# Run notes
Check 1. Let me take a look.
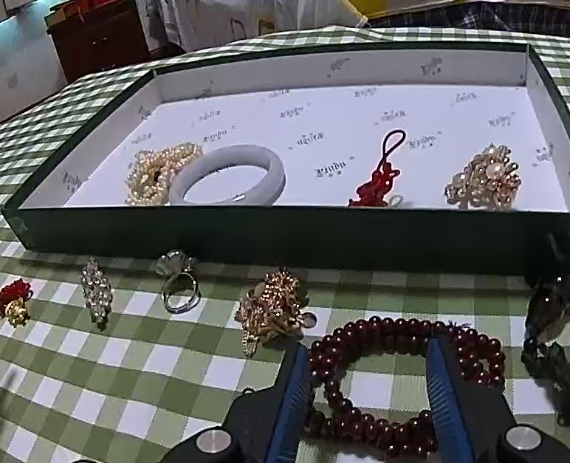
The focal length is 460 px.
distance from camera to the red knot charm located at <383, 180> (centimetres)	21.2
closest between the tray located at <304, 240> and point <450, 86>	tray located at <304, 240>
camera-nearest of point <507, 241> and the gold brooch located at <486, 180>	point <507, 241>
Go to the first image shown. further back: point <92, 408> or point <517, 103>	point <517, 103>
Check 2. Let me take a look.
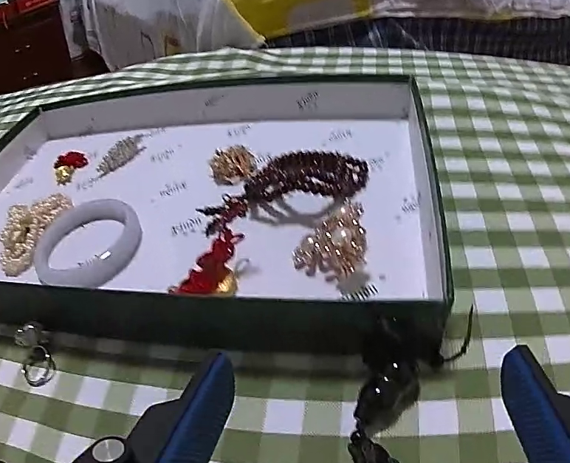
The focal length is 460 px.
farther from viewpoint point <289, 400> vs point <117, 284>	point <117, 284>
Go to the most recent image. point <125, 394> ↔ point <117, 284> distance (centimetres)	6.7
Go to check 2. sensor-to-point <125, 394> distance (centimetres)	17.5
